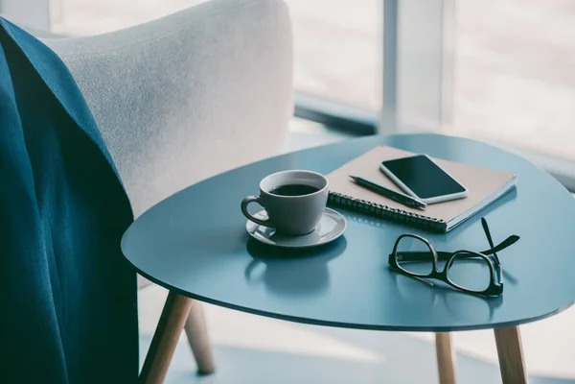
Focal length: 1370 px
[request] Quick question, how long is the white saucer (meters)? Return JSON.
[reply] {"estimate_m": 0.13}
[request] length the smartphone please
Give it in meters. Return JSON.
[reply] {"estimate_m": 0.13}
[request] What's the range from the camera to the white saucer (meters)? Return JSON.
[reply] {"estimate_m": 1.83}
[request] How much is the width of the white coffee cup (meters)? Return JSON.
[reply] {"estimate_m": 0.09}
[request] Quick one: is the smartphone under 0.1 m wide? Return JSON.
[reply] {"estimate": true}
[request] Please report the distance between the lens and the smartphone. Give it in meters. Return JSON.
[reply] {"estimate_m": 1.98}
